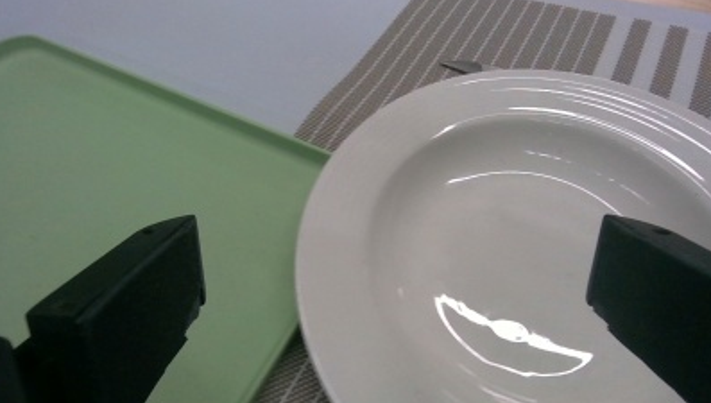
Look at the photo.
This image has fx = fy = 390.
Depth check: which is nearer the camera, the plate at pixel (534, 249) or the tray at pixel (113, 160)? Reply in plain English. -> That's the plate.
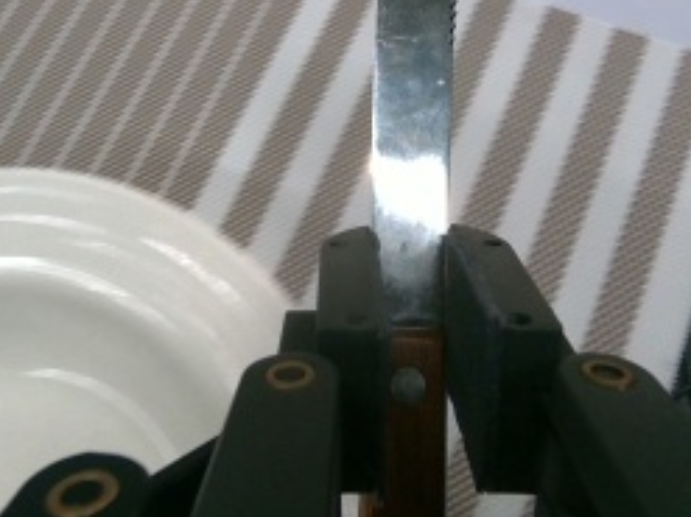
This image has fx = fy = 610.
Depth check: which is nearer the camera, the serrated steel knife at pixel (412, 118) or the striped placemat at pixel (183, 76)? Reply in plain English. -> That's the serrated steel knife.
